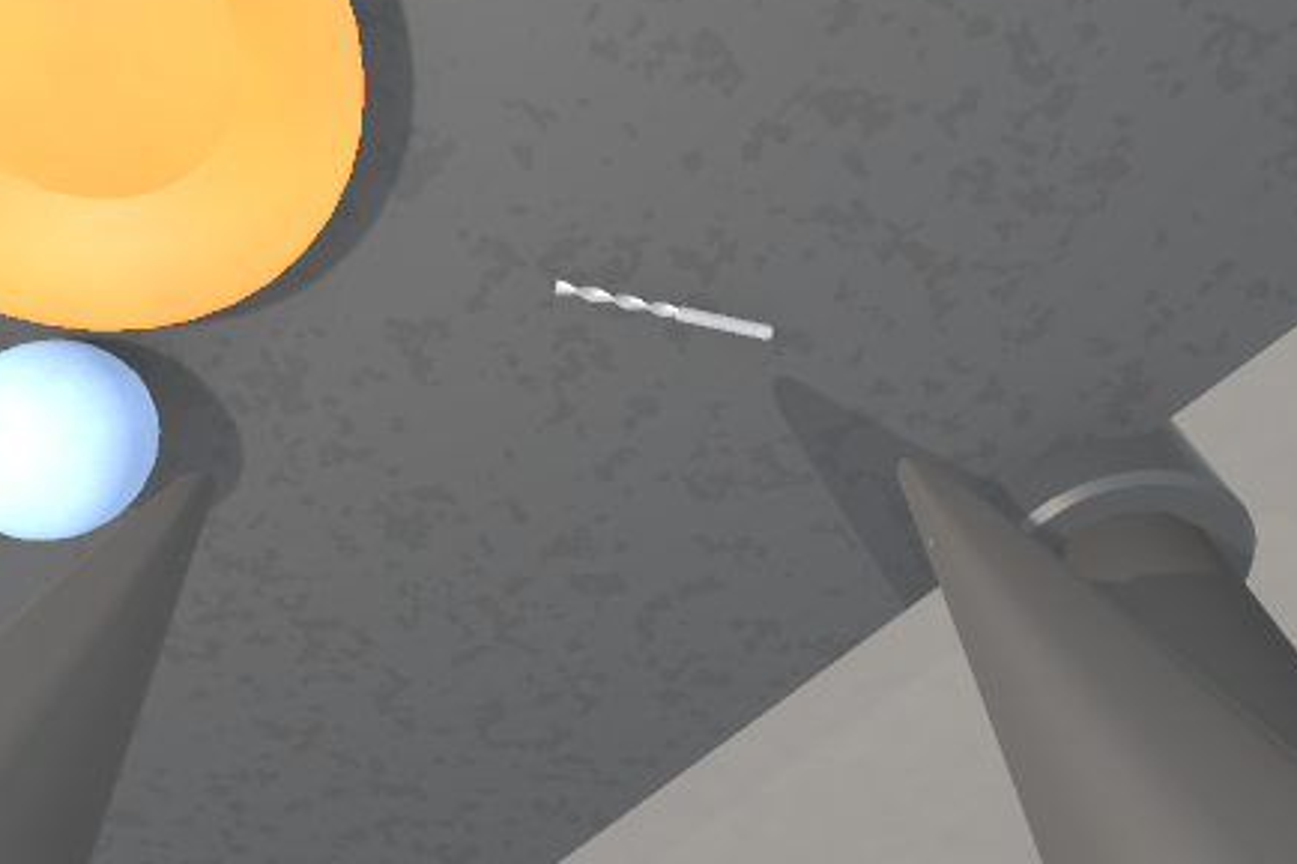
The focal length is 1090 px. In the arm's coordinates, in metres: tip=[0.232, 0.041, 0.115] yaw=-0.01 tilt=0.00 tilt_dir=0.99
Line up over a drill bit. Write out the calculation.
Drill bit: pixel (670, 312)
Going straight down, the gripper lands at: (549, 94)
Gap right in the image ≈ 0.035 m
Gap up in the image ≈ -0.068 m
Image right, in the arm's axes = (cos(yaw), sin(yaw)) = (cos(-0.01), sin(-0.01)) = (1.000, -0.010)
Image up, in the arm's axes = (-sin(yaw), cos(yaw)) = (0.010, 1.000)
Move = gap right · image right + gap up · image up = 0.035 · (1.000, -0.010) + (-0.068) · (0.010, 1.000) = (0.034, -0.068) m
New position = tip + move = (0.232, 0.041) + (0.034, -0.068) = (0.266, -0.027) m
Distance to move = √(0.034² + (-0.068)²) = 0.076 m
Lined up before moving (within 0.02 m)? 0.076 ≥ 0.02, so no
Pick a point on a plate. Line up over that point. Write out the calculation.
Plate: pixel (64, 28)
Going straight down, the gripper lands at: (549, 94)
Gap right in the image ≈ -0.124 m
Gap up in the image ≈ 0.021 m
Image right, in the arm's axes = (cos(yaw), sin(yaw)) = (cos(-0.01), sin(-0.01)) = (1.000, -0.010)
Image up, in the arm's axes = (-sin(yaw), cos(yaw)) = (0.010, 1.000)
Move = gap right · image right + gap up · image up = -0.124 · (1.000, -0.010) + 0.021 · (0.010, 1.000) = (-0.124, 0.022) m
New position = tip + move = (0.232, 0.041) + (-0.124, 0.022) = (0.108, 0.063) m
Distance to move = √((-0.124)² + 0.022²) = 0.126 m
Lined up before moving (within 0.02 m)? 0.126 ≥ 0.02, so no
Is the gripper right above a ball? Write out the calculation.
Ball: pixel (49, 440)
Going straight down, the gripper lands at: (549, 94)
Gap right in the image ≈ -0.133 m
Gap up in the image ≈ -0.075 m
Image right, in the arm's axes = (cos(yaw), sin(yaw)) = (cos(-0.01), sin(-0.01)) = (1.000, -0.010)
Image up, in the arm's axes = (-sin(yaw), cos(yaw)) = (0.010, 1.000)
Move = gap right · image right + gap up · image up = -0.133 · (1.000, -0.010) + (-0.075) · (0.010, 1.000) = (-0.134, -0.074) m
New position = tip + move = (0.232, 0.041) + (-0.134, -0.074) = (0.098, -0.033) m
Distance to move = √((-0.134)² + (-0.074)²) = 0.153 m
Lined up (within 0.02 m)? 0.153 ≥ 0.02, so no
